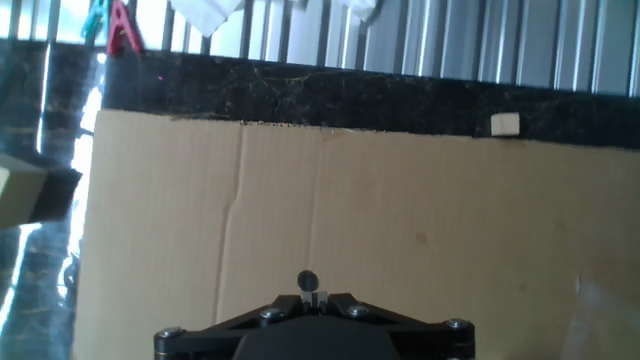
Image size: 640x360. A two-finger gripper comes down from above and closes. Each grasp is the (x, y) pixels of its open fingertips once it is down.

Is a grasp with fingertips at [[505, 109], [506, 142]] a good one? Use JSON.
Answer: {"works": true}

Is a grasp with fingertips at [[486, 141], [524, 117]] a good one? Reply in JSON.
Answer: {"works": true}

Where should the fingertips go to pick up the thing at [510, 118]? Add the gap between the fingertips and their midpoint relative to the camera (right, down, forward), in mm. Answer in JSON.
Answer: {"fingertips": [[481, 126], [522, 125]], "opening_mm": 42, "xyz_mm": [180, -50, 457]}

